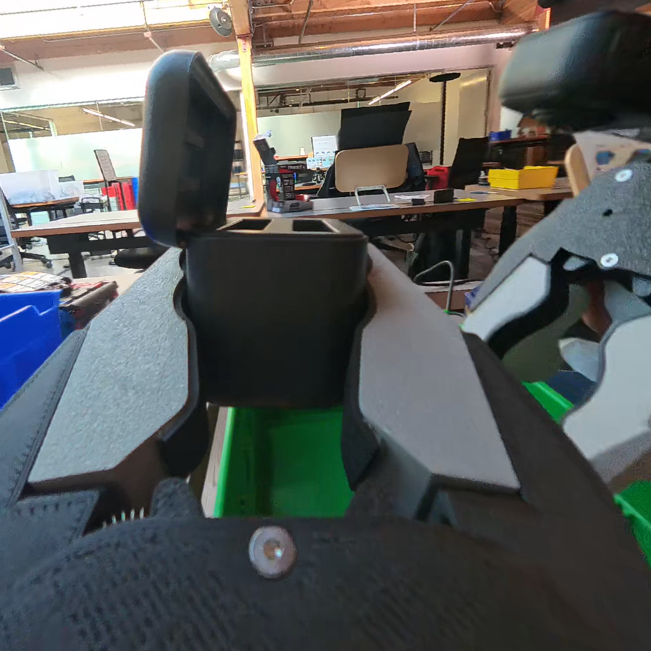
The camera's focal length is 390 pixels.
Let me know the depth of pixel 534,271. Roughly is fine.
About 0.20m.
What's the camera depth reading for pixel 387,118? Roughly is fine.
About 1.61m.
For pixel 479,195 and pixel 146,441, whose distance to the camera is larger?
Pixel 479,195.
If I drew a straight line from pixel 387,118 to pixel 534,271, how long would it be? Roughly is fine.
About 1.66m.
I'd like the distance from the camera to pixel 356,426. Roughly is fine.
About 0.08m.
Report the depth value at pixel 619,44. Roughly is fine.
About 0.11m.
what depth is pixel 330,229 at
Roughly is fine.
About 0.11m.
